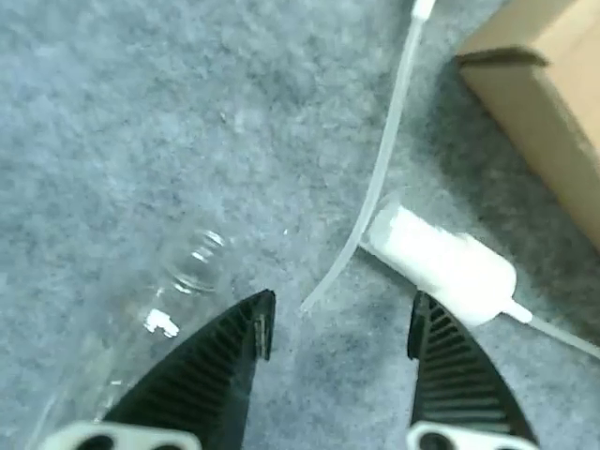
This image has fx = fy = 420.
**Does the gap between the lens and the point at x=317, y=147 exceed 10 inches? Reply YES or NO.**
NO.

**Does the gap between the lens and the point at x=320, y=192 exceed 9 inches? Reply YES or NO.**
NO.

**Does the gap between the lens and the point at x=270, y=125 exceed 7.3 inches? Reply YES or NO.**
NO.

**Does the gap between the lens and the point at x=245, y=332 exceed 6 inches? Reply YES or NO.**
NO.

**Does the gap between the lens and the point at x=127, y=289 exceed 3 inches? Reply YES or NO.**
YES.

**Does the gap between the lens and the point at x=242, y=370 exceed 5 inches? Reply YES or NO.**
NO.

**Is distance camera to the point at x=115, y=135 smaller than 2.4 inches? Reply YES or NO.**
NO.

